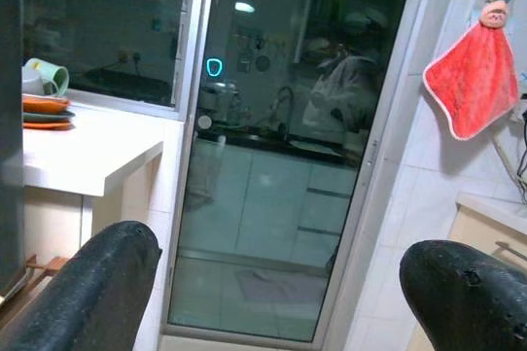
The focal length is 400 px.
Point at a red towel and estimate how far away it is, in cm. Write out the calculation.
Location: (473, 68)
Opposite edges: (454, 45), (515, 103)
Size in pixels = √((515 − 454)² + (103 − 45)²) = 84 px
True size ≈ 22.8 cm
Depth = focal length × true size ÷ size in pixels = 400 × 22.8 ÷ 84 = 108.6 cm
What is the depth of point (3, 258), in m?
0.482
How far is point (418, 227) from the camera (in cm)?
121.6
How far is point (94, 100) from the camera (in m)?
1.118
